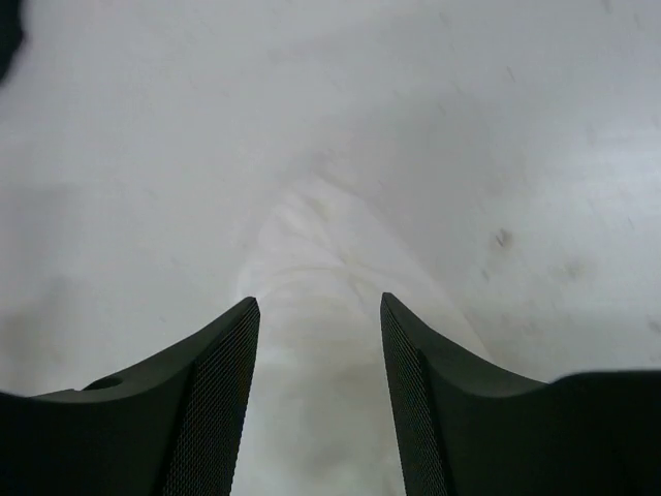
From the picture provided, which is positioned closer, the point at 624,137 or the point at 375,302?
the point at 624,137

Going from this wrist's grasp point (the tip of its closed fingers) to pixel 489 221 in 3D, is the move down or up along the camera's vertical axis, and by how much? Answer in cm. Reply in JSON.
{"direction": "up", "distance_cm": 3.4}

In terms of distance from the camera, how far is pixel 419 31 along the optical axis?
216 millimetres

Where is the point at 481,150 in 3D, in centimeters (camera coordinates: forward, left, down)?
(19.7, -7.3, -4.9)

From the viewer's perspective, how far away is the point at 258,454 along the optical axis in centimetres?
26.7

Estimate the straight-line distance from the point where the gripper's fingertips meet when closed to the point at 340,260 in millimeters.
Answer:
91

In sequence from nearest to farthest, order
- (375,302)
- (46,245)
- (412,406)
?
1. (412,406)
2. (375,302)
3. (46,245)

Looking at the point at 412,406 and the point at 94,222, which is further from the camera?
the point at 94,222

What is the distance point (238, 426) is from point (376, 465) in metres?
0.13

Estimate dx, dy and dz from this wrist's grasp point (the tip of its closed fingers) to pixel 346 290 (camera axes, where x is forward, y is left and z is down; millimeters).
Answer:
(86, -13, 3)

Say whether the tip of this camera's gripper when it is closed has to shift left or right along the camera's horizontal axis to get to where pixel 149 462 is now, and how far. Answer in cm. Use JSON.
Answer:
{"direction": "left", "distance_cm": 2.4}

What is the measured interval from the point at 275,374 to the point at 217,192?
0.14 m

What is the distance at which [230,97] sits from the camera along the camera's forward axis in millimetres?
291

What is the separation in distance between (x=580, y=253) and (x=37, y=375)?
0.52 m

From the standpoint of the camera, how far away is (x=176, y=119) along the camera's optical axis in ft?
1.06

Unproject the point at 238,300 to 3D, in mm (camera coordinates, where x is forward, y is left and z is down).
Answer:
(281, 65, 34)

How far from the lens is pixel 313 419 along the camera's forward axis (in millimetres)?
245

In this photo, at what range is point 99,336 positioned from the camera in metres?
0.37

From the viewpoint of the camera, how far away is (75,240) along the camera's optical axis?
0.40 metres

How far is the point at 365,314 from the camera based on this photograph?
22.9 centimetres

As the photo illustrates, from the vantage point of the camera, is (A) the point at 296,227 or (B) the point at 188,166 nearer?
(A) the point at 296,227

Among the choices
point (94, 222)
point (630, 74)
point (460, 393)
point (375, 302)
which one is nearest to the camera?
point (460, 393)

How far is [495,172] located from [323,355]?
13.9 centimetres

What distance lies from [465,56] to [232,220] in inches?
6.97

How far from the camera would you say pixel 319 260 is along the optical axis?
0.807 ft

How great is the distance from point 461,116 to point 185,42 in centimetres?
23.8

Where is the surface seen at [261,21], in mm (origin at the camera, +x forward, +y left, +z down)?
(278, 49, -159)
